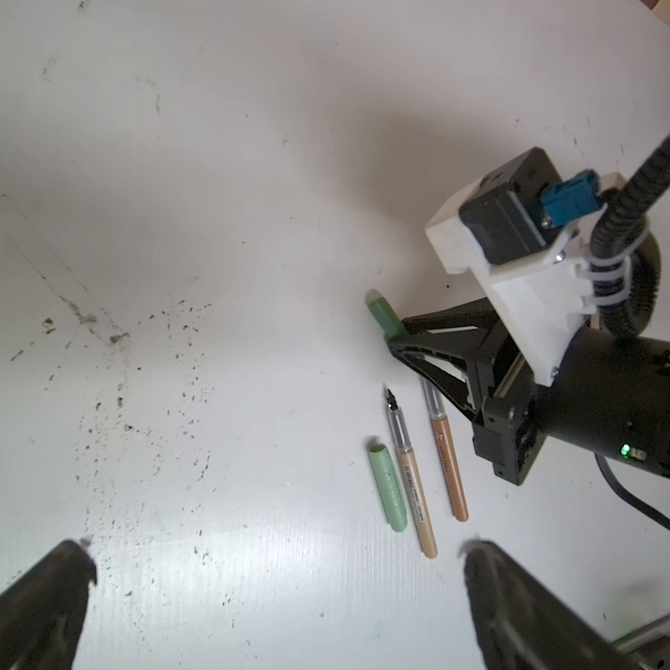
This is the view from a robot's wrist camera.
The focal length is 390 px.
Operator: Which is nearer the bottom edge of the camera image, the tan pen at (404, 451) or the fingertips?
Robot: The fingertips.
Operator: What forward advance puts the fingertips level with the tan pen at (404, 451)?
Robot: 15.9cm.
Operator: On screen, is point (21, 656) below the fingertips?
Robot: Yes.
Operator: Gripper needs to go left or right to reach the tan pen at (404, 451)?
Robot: Right.
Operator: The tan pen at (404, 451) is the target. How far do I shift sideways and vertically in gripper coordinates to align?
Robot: Right: 9.5cm, then down: 10.6cm.
